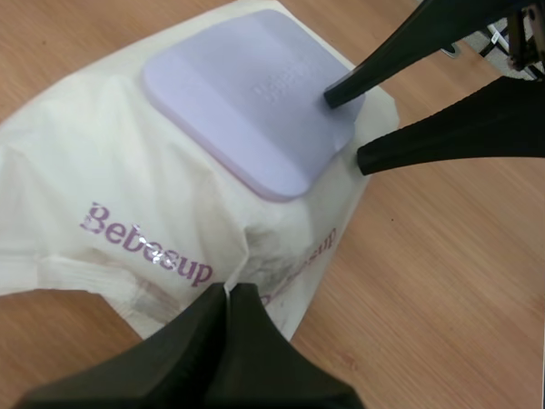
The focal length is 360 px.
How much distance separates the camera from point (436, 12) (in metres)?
0.114

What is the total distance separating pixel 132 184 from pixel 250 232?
42mm

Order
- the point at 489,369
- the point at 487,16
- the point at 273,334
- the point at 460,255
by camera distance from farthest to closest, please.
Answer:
1. the point at 460,255
2. the point at 489,369
3. the point at 487,16
4. the point at 273,334

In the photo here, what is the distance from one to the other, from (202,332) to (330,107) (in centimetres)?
10.6

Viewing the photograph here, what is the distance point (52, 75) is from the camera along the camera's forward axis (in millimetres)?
195

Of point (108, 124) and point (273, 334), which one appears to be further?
point (108, 124)

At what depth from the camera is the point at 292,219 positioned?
0.126m

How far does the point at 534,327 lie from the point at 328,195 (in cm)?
23.3

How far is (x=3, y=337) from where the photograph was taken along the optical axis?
126 mm

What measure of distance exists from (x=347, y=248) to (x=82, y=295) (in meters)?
0.149

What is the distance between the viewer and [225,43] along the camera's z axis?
0.152 m

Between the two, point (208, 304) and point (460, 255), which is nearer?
point (208, 304)

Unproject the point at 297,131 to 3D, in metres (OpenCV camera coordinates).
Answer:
(0.010, -0.028, 0.136)

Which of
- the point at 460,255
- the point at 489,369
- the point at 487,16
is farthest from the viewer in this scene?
the point at 460,255

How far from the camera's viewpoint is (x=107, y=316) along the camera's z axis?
0.144 m

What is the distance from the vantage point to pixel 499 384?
21.6 centimetres

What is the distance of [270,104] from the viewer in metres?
0.140

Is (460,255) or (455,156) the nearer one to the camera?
(455,156)

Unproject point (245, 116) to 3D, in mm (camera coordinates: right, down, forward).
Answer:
(-10, -33, 133)

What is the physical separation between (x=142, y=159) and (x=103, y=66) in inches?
1.49

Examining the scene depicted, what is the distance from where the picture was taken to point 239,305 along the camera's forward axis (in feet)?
0.342

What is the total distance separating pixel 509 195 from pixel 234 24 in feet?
1.104

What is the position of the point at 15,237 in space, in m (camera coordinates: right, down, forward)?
(-0.086, 0.011, 0.118)
